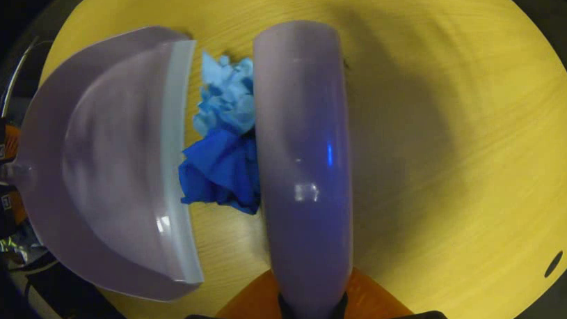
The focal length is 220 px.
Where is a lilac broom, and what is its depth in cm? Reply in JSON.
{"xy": [305, 155], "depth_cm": 8.7}
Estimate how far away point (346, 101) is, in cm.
9.5
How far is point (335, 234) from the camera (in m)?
0.09
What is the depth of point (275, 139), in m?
0.09
